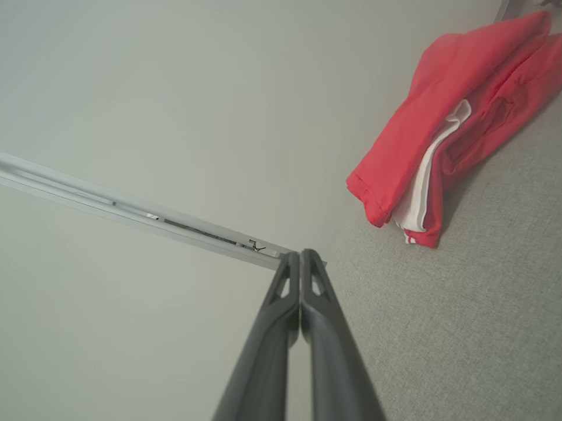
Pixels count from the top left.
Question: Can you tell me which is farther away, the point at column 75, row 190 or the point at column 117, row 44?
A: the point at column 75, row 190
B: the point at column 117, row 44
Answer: A: the point at column 75, row 190

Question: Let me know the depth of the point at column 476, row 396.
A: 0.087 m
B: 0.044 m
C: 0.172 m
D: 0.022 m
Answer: C: 0.172 m

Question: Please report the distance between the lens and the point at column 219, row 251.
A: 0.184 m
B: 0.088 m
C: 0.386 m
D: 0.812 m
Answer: D: 0.812 m

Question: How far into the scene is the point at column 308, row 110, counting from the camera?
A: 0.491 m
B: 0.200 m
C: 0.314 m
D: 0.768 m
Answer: D: 0.768 m

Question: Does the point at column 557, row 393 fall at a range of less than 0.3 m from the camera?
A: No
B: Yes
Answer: B: Yes

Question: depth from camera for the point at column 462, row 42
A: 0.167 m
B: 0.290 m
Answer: B: 0.290 m

